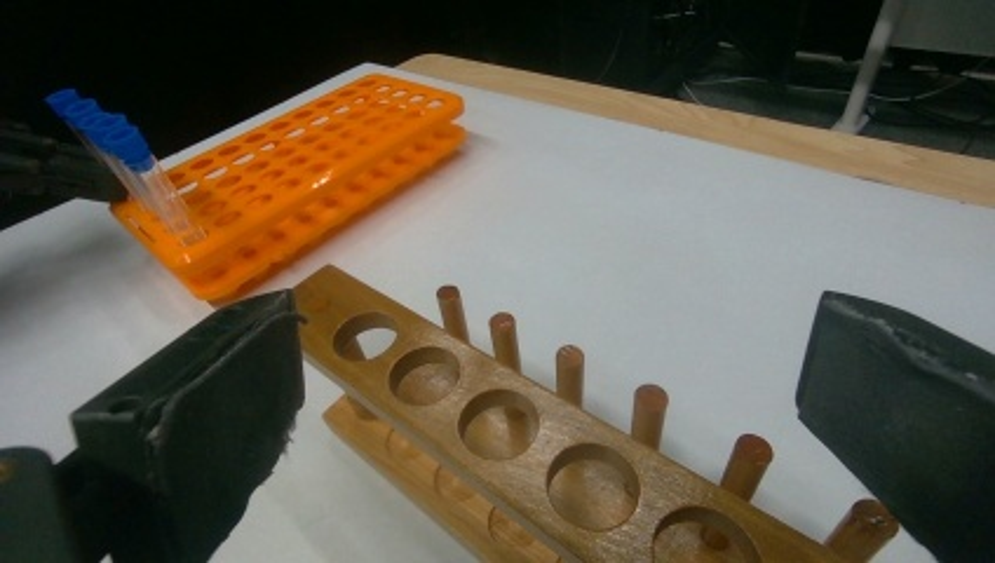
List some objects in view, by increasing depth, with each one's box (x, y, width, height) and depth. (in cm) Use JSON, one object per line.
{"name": "wooden test tube rack", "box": [296, 267, 603, 296], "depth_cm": 13.4}
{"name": "orange test tube rack", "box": [110, 75, 355, 225], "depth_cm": 33.5}

